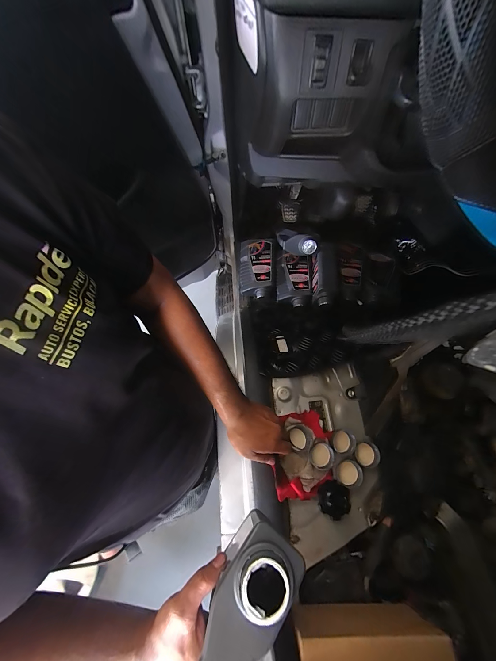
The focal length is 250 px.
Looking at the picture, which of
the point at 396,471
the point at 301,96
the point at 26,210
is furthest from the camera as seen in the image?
the point at 396,471

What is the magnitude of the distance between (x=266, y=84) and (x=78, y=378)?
40.3cm

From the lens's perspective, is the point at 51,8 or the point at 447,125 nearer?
the point at 447,125

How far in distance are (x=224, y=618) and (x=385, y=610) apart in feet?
1.198

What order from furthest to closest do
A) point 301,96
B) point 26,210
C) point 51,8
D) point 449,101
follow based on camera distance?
point 51,8, point 301,96, point 26,210, point 449,101

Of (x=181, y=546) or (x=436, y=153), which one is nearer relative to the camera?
(x=436, y=153)

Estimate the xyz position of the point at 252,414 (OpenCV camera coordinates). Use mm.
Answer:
(10, 150, 436)

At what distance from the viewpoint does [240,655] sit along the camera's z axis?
0.674 ft

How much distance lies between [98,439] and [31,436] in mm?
63

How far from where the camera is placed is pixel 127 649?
0.840 feet

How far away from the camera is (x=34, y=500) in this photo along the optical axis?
185mm

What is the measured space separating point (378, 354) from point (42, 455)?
0.618 meters

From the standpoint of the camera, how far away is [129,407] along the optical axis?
0.898ft

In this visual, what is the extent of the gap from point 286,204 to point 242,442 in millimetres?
705

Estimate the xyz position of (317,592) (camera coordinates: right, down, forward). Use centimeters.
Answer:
(12.6, 46.9, 42.6)

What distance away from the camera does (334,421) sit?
543 millimetres

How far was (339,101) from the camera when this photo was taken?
34.1 centimetres

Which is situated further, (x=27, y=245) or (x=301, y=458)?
(x=301, y=458)

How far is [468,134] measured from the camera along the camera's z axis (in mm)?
165

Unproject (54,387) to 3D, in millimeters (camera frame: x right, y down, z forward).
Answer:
(-147, 44, 194)

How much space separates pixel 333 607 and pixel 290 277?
2.517 feet

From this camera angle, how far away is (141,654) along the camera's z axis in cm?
25.2

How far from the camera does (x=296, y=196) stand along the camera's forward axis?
0.806 metres
